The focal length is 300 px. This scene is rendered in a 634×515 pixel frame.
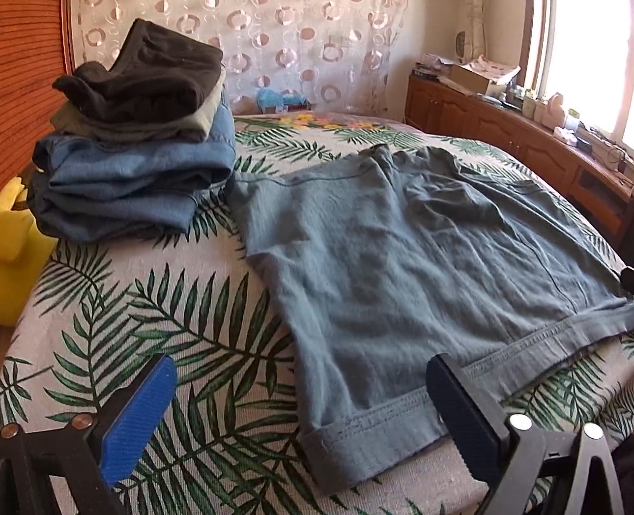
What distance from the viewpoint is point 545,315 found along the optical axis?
0.17 metres

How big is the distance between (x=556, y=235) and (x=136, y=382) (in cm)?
37.2

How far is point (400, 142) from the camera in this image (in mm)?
411

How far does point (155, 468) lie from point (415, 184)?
307mm

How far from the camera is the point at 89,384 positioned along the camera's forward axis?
11.9 cm

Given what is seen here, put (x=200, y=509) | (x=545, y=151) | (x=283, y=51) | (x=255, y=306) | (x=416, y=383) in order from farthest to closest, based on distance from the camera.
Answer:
(x=283, y=51) → (x=545, y=151) → (x=255, y=306) → (x=416, y=383) → (x=200, y=509)

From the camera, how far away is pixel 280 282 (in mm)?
163

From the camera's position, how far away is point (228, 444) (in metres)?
0.11

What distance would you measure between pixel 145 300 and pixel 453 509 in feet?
0.67

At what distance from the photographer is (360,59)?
1.71 metres

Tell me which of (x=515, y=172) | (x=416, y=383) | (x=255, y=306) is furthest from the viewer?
(x=515, y=172)

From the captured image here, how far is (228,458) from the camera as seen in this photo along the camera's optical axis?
106 millimetres

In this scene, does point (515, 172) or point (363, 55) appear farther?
point (363, 55)

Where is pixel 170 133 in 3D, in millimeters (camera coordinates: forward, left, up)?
(205, 114, 100)

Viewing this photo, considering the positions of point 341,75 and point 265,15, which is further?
point 341,75

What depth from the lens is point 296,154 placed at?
1.125ft

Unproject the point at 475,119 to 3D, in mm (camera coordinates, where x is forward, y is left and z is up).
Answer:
(1451, -915, 799)

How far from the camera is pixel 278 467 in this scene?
0.11m

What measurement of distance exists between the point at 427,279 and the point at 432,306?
2.3cm

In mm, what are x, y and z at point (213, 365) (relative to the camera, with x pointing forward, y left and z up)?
(140, 52, -54)

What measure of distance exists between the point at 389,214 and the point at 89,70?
0.28 metres

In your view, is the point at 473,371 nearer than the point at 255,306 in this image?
Yes

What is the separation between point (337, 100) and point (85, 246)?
2.02 m
